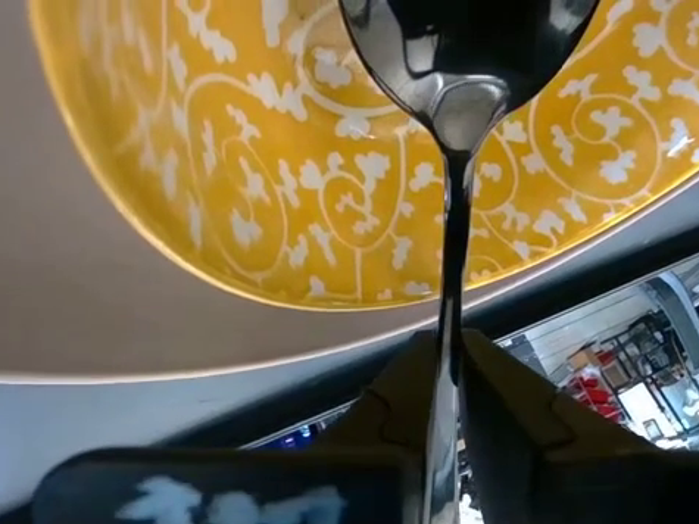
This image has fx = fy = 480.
### Tapping the spoon near x=461, y=56 on its right edge sends it which way, toward the centre or away from the centre of the image?
Toward the centre

### If you pull the yellow dish near x=670, y=81 toward the centre of the photo, on which side of it are you, right or left?
Left

